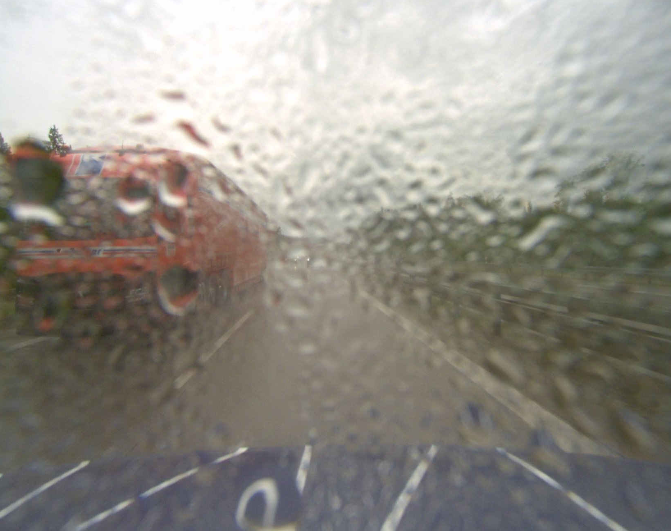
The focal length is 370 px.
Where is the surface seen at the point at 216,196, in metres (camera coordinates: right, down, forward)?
(-3.31, -1.89, 9.92)

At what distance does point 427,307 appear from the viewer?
11244 mm

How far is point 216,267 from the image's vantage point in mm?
10186

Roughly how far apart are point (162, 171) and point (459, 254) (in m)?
46.0

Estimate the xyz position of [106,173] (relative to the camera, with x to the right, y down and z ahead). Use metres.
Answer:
(-4.02, -1.60, 6.16)

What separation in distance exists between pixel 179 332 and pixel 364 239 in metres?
5.43

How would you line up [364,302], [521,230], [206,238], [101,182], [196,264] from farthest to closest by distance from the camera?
1. [521,230]
2. [364,302]
3. [206,238]
4. [196,264]
5. [101,182]

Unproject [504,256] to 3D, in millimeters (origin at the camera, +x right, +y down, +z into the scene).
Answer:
(16528, -984, 38505)

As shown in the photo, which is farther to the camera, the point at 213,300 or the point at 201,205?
the point at 213,300

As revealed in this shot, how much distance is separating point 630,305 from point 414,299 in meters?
6.55

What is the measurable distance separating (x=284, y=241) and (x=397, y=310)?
7.26m

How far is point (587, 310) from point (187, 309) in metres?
11.3

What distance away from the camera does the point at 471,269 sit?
123 feet

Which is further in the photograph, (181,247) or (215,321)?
(215,321)

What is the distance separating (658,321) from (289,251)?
10351 millimetres

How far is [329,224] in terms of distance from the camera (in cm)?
338

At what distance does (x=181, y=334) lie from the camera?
7.36 meters

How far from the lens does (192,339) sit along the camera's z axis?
24.2ft

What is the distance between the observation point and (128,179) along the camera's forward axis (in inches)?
243

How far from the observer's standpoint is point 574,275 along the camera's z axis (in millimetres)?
26543

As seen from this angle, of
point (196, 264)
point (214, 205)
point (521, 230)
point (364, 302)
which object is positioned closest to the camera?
point (196, 264)

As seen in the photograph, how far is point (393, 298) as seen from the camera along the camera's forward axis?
44.9 ft

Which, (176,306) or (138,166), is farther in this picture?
(176,306)
